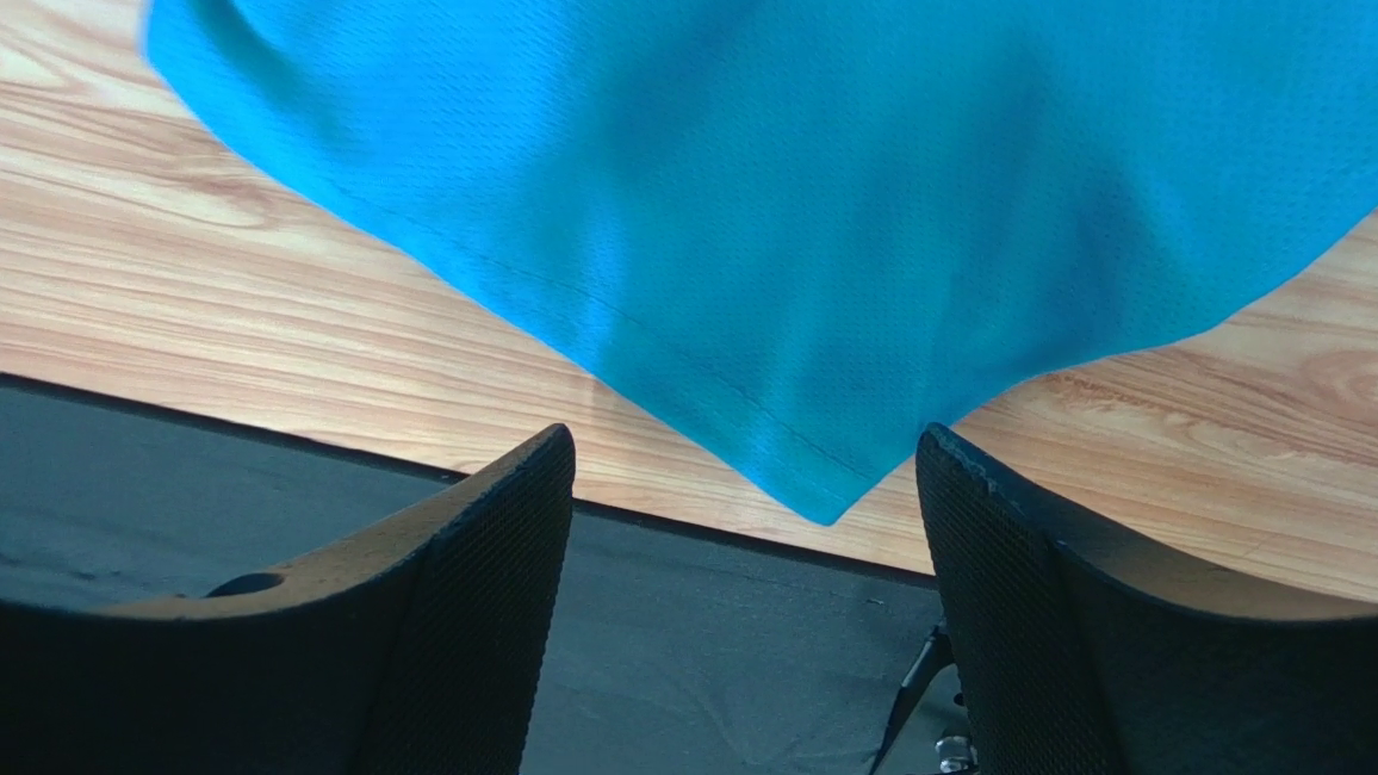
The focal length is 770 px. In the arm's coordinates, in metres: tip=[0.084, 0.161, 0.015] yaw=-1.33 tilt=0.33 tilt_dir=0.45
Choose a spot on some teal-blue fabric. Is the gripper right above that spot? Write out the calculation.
Teal-blue fabric: pixel (850, 165)
Spot straight below the gripper: (753, 408)
Error right in the picture ≈ 0.017 m
Error up in the picture ≈ 0.051 m
Picture right, in the arm's axes = (cos(yaw), sin(yaw)) = (cos(-1.33), sin(-1.33)) = (0.238, -0.971)
Picture up, in the arm's axes = (-sin(yaw), cos(yaw)) = (0.971, 0.238)
Move = error right × picture right + error up × picture up = 0.017 × (0.238, -0.971) + 0.051 × (0.971, 0.238) = (0.054, -0.004) m
Goal = tip + move = (0.084, 0.161) + (0.054, -0.004) = (0.138, 0.157) m
Distance to move = √(0.054² + (-0.004)²) = 0.054 m
Lined up (within 0.02 m)? 0.054 ≥ 0.02, so no
